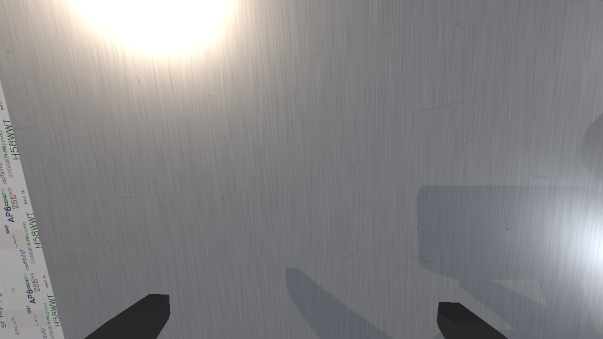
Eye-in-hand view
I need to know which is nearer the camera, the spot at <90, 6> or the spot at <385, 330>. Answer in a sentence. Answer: It looks like the spot at <90, 6> is nearer.
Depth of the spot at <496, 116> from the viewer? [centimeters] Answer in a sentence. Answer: The depth is 15.3 cm.
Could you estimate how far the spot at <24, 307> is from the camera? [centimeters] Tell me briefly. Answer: Roughly 91.6 cm.
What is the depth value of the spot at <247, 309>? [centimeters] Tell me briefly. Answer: Roughly 17.7 cm from the viewpoint.
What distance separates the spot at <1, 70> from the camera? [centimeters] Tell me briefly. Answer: Approximately 15.2 cm.
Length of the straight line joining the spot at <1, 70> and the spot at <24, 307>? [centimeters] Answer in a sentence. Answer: It comes to 106.0 cm.
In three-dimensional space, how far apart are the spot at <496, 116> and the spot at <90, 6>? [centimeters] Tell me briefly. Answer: 18.3 cm
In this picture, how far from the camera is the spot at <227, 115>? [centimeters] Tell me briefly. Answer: 15.5 cm or so.
